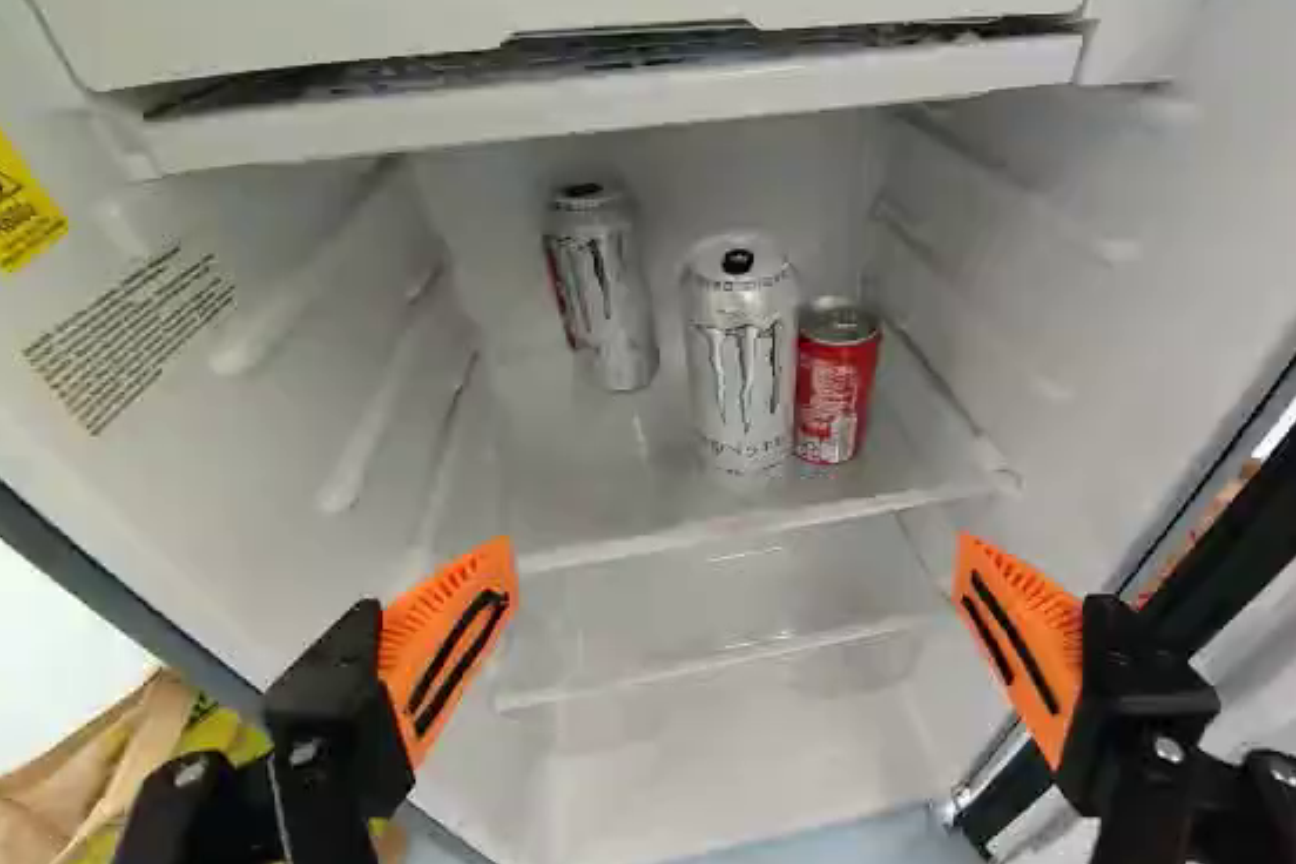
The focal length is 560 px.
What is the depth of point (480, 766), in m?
0.406
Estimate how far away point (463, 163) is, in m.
0.418
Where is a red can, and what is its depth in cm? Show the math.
Location: (837, 386)
Edges: (823, 466), (844, 298)
Size in the image = sqrt((844 - 823)**2 + (466 - 298)**2) = 169 px
Physical size ~ 11.2 cm
Distance from the camera = focal length * physical size / size in the image = 560 * 11.2 / 169 = 37.1 cm
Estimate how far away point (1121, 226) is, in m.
0.262
